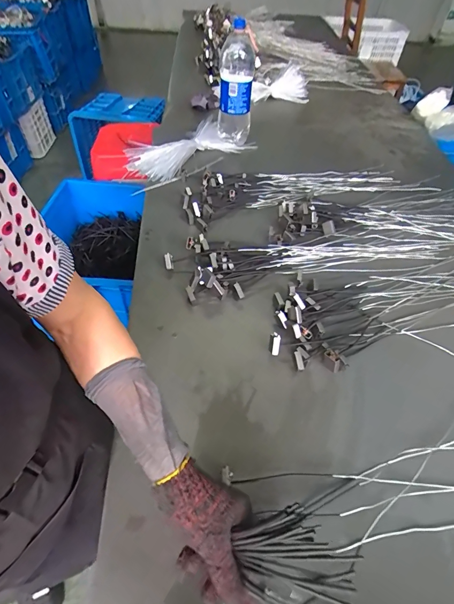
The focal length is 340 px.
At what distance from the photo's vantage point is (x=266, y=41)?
174.3 centimetres

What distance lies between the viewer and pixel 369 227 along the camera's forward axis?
0.881 meters

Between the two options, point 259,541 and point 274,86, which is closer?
point 259,541

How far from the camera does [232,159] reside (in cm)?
110.4

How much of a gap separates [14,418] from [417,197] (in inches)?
42.05

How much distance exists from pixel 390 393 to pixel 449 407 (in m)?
0.092

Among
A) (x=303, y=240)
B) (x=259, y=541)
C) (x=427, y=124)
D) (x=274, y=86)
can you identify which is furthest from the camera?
(x=274, y=86)

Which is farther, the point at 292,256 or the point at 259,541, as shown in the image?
the point at 292,256

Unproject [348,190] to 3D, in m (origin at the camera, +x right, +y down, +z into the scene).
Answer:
(0.348, -0.320, 0.983)

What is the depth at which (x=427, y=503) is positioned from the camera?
1.599 feet

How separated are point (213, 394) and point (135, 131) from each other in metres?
1.209

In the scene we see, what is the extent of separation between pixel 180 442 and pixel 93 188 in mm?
1225

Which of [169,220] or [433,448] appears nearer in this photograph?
[433,448]

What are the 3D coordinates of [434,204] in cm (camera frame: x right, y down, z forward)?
(57.9, -27.3, 95.7)

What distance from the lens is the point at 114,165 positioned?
1348 mm

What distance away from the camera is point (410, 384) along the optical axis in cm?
59.3

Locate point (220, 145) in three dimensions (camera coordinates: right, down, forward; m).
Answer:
(-0.020, -0.520, 1.139)

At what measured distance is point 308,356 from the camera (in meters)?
0.614

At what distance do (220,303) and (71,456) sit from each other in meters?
0.407

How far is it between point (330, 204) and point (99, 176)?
3.019 ft

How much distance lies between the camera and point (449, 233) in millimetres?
880

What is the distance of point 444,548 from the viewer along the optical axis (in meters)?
0.457

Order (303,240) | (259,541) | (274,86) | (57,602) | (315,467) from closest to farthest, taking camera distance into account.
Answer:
1. (259,541)
2. (315,467)
3. (303,240)
4. (57,602)
5. (274,86)
